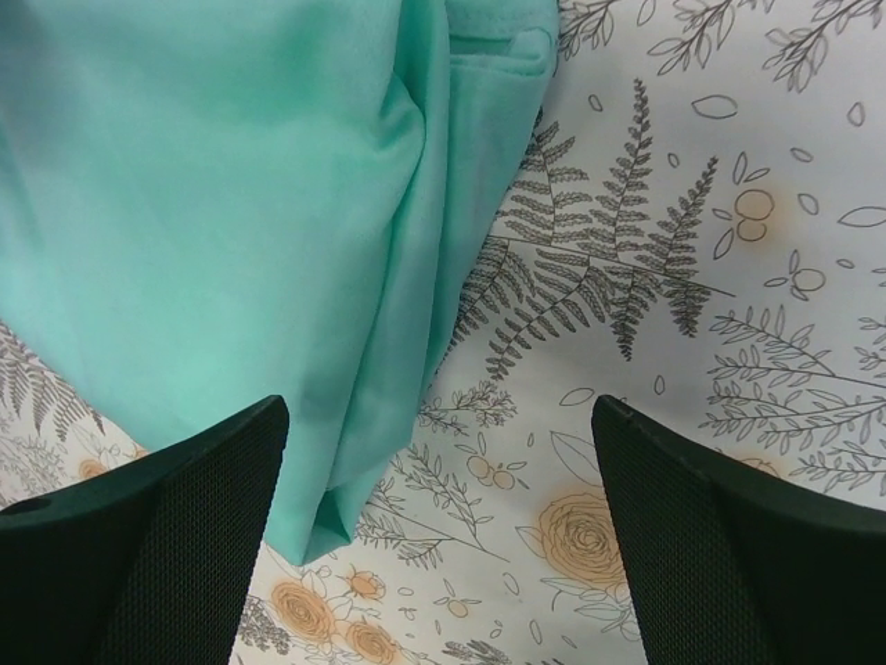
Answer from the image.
In the pointing direction, the distance still to close between the jaws and the teal fabric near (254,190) is 6.2cm.
Relative to the gripper, the teal fabric is on the left.
